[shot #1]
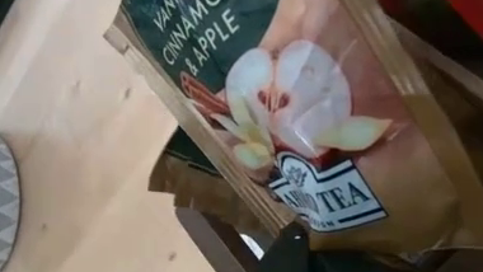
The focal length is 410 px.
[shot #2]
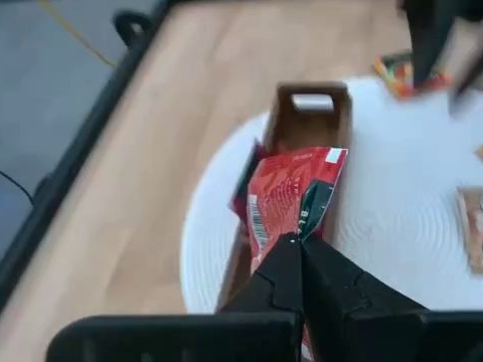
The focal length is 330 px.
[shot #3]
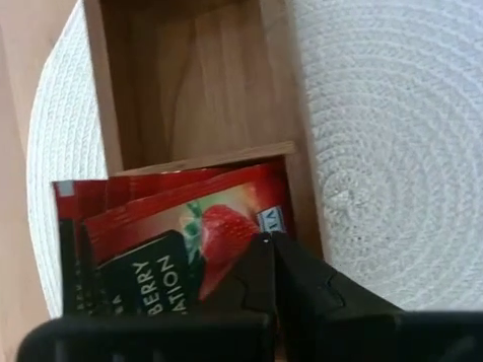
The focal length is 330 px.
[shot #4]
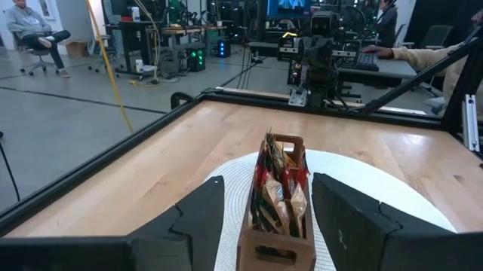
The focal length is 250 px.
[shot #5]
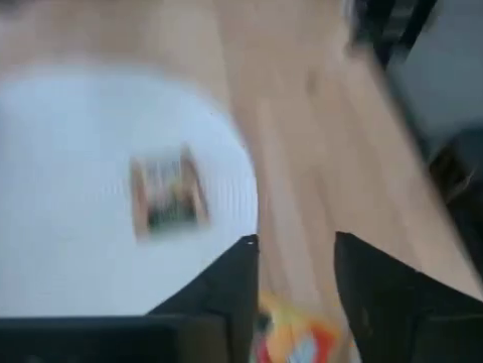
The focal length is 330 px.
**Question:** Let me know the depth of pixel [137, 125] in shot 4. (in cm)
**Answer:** About 261.7 centimetres.

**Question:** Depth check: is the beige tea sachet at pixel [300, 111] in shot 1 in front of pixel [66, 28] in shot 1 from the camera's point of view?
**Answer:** Yep.

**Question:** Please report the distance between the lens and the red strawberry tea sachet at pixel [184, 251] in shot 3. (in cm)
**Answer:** About 9.9 centimetres.

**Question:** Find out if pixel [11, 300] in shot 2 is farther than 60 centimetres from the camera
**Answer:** Nope.

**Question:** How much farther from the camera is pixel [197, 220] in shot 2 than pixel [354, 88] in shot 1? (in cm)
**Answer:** 26.6 centimetres.

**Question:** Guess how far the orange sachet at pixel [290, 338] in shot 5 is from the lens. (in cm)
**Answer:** About 23.9 centimetres.

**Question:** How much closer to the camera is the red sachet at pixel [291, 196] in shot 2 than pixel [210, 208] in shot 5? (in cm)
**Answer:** 17.8 centimetres.

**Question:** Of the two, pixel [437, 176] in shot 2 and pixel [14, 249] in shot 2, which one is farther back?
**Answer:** Pixel [14, 249] in shot 2.

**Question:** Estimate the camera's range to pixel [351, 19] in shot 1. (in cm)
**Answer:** About 7.2 centimetres.

